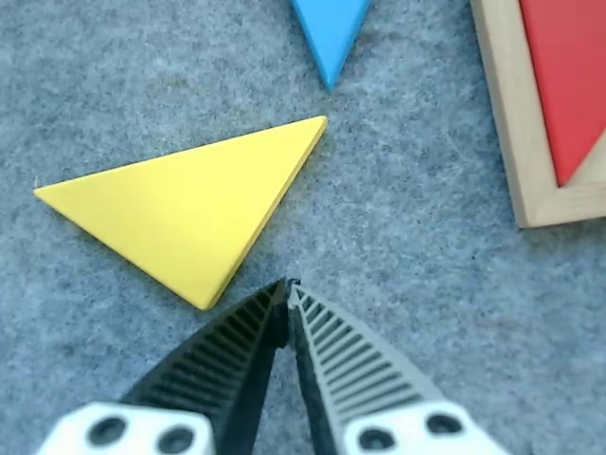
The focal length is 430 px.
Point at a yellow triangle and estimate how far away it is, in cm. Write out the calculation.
Position in the image: (188, 213)
Edge pixels: (179, 152), (217, 301)
Apparent size = √((217 − 179)² + (301 − 152)²) = 154 px
Physical size ≈ 4.5 cm
Depth = focal length × physical size / apparent size = 430 × 4.5 / 154 = 12.6 cm
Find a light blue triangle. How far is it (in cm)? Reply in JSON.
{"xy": [330, 29], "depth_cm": 12.3}
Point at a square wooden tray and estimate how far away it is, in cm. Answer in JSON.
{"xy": [507, 142], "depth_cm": 11.7}
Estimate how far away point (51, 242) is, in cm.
13.8
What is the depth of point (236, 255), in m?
0.122
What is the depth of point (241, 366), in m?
0.091
